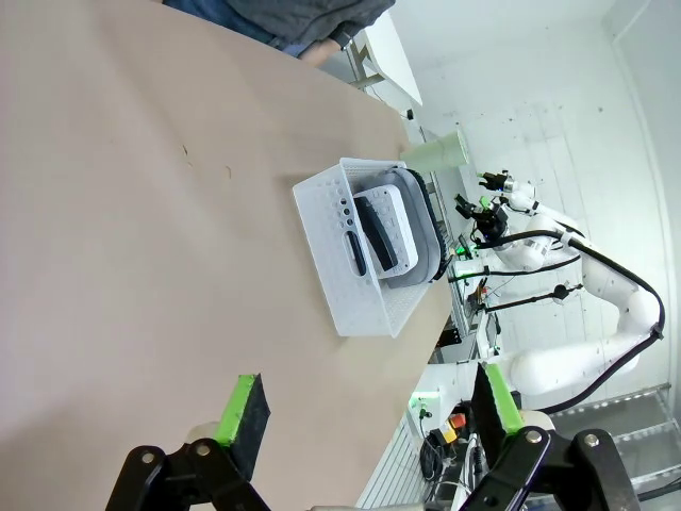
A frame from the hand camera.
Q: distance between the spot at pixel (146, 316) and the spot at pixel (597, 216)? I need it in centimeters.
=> Around 328.0 cm
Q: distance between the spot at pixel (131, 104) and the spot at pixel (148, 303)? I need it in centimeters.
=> Around 15.7 cm
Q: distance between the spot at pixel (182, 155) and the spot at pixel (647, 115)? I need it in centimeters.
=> Around 330.5 cm
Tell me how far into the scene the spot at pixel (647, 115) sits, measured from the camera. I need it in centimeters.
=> Around 216.0 cm
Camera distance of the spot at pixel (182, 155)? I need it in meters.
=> Around 0.302 m
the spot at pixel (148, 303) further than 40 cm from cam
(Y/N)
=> N
